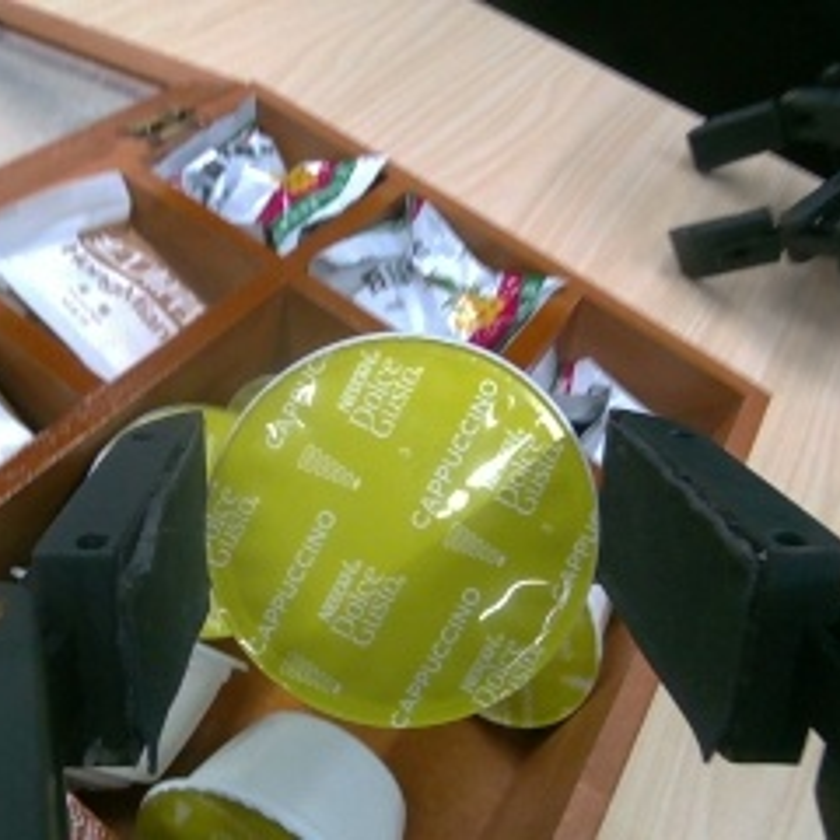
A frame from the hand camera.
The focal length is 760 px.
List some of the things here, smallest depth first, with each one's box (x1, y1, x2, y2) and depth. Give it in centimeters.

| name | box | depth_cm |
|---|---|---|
| tea bag | [550, 357, 648, 466] | 23.5 |
| tea bag | [312, 196, 560, 350] | 23.5 |
| tea bag | [154, 98, 385, 256] | 24.1 |

